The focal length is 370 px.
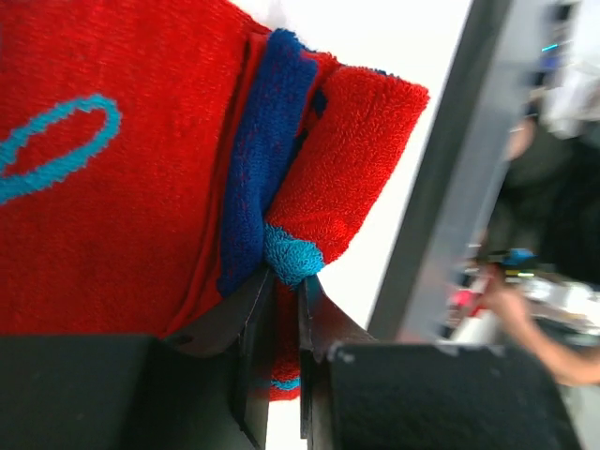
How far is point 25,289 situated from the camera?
0.087m

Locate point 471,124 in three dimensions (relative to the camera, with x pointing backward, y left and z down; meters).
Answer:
(-0.417, -0.197, -0.120)

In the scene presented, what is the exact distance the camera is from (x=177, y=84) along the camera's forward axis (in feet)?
0.329

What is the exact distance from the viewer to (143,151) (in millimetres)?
98

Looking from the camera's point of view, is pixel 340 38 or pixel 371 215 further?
pixel 371 215

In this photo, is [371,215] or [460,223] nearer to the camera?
[371,215]

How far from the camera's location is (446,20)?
25.7cm

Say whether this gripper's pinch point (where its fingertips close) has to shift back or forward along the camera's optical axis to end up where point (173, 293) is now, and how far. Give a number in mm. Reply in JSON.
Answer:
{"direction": "back", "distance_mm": 28}

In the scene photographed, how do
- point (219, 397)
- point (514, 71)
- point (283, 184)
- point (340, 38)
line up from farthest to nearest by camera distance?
point (514, 71) > point (340, 38) > point (283, 184) > point (219, 397)

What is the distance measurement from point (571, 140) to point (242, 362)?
125.6cm

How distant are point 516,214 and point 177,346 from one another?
1133 mm

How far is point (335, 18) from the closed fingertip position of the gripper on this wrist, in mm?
109

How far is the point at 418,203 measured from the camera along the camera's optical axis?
347mm

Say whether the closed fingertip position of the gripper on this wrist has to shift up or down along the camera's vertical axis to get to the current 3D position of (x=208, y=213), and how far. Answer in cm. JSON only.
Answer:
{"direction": "up", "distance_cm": 2.2}

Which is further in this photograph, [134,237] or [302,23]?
[302,23]

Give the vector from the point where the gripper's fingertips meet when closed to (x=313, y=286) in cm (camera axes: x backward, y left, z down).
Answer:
(3.6, -1.0, 0.0)

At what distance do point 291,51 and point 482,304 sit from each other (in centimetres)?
100.8

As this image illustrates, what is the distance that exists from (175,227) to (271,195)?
0.034m

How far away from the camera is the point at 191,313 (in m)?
0.129

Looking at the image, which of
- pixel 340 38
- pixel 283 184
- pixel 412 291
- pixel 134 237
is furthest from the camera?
pixel 412 291

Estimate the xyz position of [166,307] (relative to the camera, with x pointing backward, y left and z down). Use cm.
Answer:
(-12.0, 4.3, 2.5)

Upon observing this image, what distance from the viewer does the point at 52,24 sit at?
7.6 cm

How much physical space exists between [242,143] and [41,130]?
0.056 meters

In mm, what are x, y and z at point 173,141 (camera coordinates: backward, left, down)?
(-104, 35, -25)

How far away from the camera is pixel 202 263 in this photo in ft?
0.409

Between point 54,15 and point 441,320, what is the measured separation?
80.1 centimetres

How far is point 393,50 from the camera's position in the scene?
0.207 m
